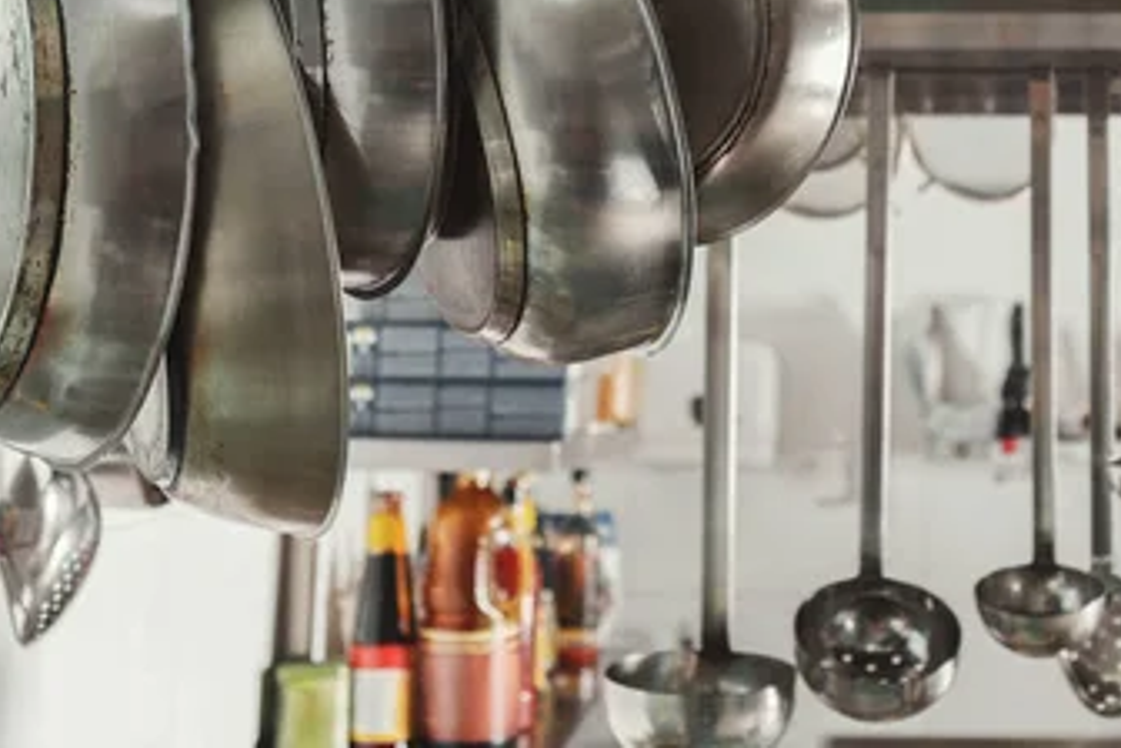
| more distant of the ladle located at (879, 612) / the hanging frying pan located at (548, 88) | ladle |
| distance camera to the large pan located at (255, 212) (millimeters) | 1087 |
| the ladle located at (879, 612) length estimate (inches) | 18.6 |
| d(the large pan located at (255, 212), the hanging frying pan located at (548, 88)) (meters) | 0.151 |
